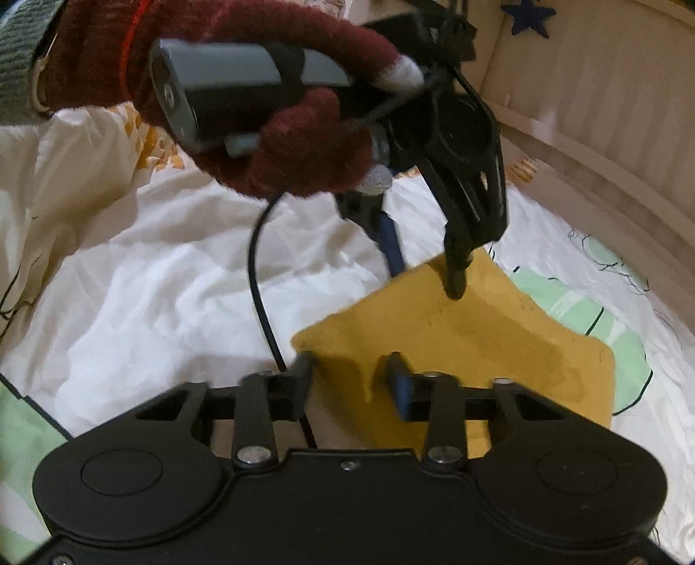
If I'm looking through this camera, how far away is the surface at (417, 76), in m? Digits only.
0.109
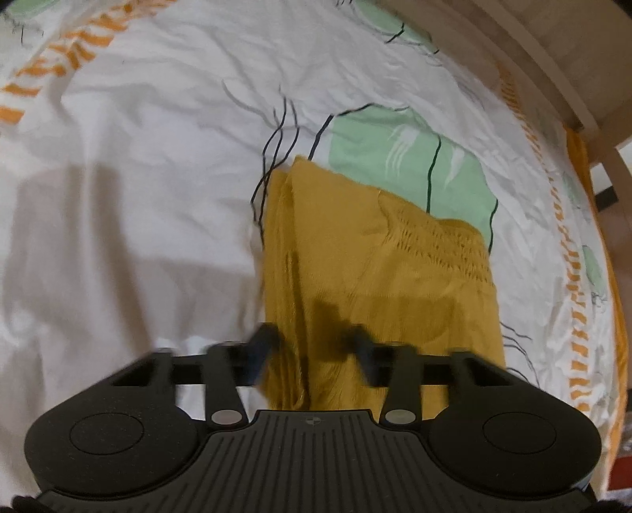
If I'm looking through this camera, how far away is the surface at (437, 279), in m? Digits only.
0.186
